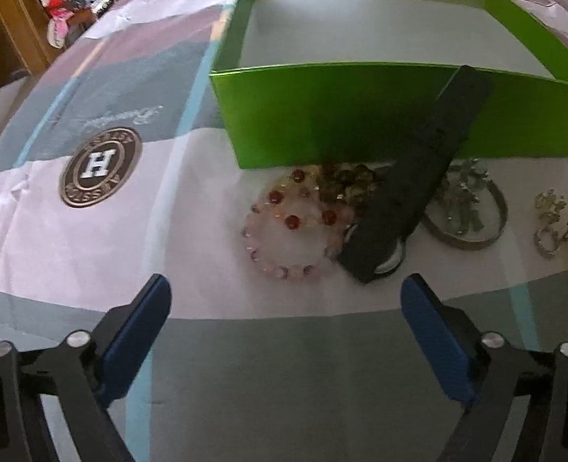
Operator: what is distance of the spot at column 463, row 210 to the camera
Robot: About 15.9 centimeters.
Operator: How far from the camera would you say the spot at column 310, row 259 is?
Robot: It's roughly 16.1 centimeters from the lens.
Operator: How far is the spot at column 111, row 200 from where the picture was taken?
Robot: Maybe 19.2 centimeters.
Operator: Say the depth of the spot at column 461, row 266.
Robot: It's roughly 14.9 centimeters from the lens.
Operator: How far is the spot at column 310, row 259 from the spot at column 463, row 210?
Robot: approx 9.5 centimeters
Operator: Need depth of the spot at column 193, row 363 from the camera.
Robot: The spot at column 193, row 363 sits about 13.9 centimeters away.
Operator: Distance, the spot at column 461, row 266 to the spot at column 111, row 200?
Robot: They're about 22.7 centimeters apart.
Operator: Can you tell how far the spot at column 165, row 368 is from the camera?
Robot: Approximately 13.8 centimeters.
